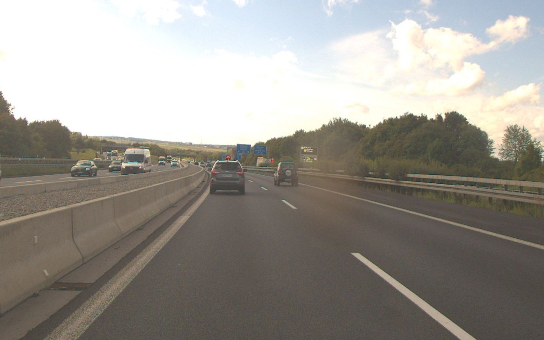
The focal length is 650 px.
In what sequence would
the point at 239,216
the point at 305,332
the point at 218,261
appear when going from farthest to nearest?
the point at 239,216, the point at 218,261, the point at 305,332

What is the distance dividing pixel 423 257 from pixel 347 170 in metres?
44.1

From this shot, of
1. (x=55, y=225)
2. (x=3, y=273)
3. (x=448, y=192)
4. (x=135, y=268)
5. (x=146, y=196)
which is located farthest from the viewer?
(x=448, y=192)

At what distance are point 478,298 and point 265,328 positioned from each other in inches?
116

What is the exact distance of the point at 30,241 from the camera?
7.91 metres

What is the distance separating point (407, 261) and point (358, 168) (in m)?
39.7

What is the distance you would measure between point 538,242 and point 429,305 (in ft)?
24.1

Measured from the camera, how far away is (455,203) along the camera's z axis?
2701cm

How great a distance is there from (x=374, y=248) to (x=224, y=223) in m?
5.54

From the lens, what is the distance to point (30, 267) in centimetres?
781

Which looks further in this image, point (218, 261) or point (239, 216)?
point (239, 216)

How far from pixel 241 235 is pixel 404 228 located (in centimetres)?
454

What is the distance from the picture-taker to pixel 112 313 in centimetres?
672

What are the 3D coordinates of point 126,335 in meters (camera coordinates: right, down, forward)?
(-1.32, 1.43, 5.88)

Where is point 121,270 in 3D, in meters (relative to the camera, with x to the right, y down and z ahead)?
(-2.18, 1.39, 9.39)

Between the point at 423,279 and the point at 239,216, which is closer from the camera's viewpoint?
the point at 423,279

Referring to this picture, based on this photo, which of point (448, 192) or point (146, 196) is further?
point (448, 192)

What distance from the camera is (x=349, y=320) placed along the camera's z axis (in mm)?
6566

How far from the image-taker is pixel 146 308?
6.99 m

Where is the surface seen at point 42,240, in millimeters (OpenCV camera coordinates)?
(-2987, 877, 8415)

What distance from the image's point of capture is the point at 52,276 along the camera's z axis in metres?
8.19

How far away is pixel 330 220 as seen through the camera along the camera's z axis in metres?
18.5

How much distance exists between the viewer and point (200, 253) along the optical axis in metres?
11.4
